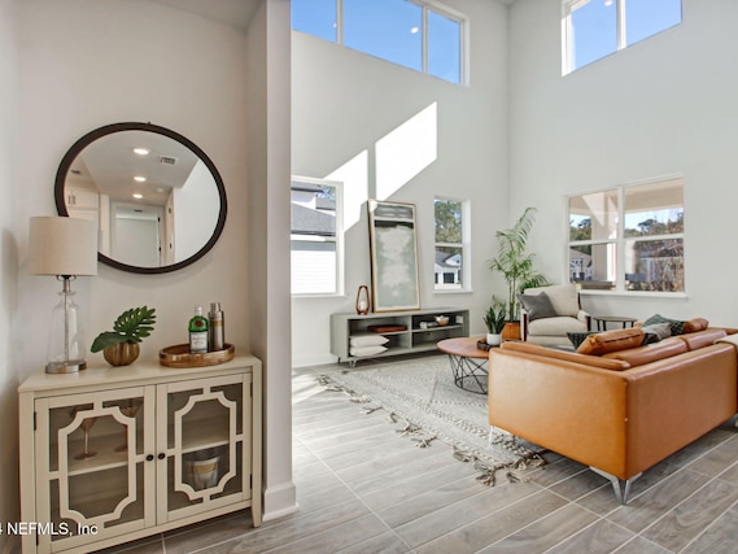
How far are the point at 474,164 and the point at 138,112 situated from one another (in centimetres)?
540

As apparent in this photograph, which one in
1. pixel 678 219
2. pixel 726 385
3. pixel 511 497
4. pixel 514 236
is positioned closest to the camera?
pixel 511 497

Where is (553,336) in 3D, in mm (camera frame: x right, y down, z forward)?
(2246, 728, 4949)

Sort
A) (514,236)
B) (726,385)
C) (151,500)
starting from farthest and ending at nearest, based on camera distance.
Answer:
(514,236)
(726,385)
(151,500)

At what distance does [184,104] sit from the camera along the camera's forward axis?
82.4 inches

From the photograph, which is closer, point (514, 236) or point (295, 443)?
point (295, 443)

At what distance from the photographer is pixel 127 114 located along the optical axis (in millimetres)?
1972

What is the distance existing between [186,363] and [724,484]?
285cm

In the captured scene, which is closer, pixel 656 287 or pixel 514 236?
pixel 656 287

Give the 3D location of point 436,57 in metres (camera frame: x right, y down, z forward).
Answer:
(1.05, -3.39, 6.29)

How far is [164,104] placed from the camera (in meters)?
2.05

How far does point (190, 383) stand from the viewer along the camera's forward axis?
1767 mm

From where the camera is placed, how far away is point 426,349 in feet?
17.8

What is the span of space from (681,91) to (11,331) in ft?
22.0

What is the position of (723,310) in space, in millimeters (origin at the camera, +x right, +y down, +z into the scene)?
(4038, 385, 4626)

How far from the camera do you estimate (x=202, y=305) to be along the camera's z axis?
83.6 inches

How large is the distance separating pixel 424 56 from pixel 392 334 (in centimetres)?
420

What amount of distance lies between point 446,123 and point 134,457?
5887 mm

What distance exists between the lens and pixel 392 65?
5.69 meters

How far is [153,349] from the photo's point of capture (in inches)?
79.7

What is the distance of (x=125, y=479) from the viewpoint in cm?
167

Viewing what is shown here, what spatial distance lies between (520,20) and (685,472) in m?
7.05

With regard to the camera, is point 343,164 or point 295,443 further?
point 343,164
